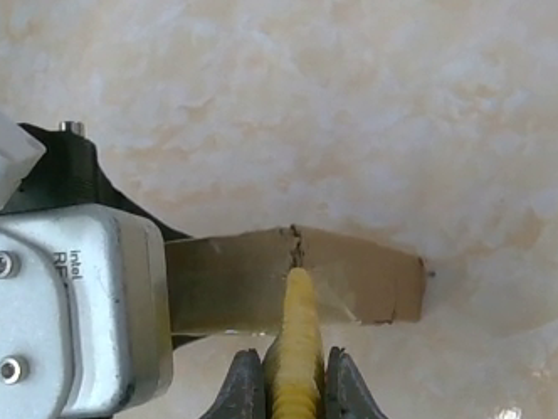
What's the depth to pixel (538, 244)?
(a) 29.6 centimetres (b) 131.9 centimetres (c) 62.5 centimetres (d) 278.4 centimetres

(a) 29.6 centimetres

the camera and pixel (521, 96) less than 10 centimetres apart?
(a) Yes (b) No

(b) No

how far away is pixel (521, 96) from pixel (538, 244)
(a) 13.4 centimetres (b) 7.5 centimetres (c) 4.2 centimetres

(b) 7.5 centimetres

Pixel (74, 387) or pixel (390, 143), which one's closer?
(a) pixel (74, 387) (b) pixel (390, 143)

(a) pixel (74, 387)

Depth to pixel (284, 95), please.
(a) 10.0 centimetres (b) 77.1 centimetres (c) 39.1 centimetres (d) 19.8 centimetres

(c) 39.1 centimetres

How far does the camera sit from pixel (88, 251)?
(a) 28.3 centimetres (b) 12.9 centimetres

(b) 12.9 centimetres

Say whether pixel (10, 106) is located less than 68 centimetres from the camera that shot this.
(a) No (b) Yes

(b) Yes

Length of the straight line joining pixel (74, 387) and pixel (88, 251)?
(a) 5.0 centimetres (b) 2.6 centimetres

(b) 2.6 centimetres

